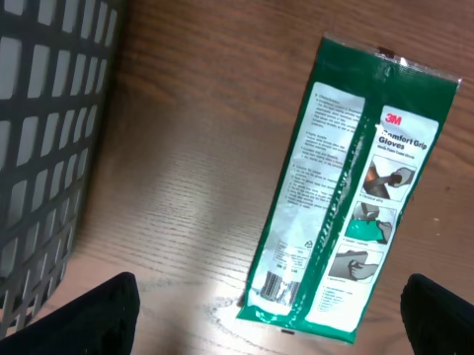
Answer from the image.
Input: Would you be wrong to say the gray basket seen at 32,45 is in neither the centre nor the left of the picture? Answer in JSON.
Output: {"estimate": "yes"}
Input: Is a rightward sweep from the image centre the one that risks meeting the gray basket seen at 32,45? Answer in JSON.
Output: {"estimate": "no"}
